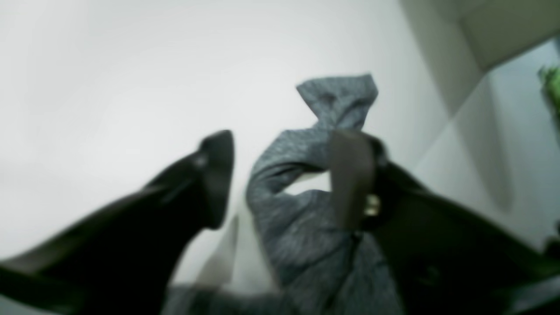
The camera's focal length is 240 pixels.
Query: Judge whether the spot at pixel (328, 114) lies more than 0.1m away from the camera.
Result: yes
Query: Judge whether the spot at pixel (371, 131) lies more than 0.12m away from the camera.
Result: yes
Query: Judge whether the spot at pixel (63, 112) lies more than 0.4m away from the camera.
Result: no
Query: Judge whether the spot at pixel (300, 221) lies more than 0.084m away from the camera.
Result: yes
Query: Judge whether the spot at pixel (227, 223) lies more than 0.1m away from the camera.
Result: yes
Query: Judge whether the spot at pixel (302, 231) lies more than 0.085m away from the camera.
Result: yes
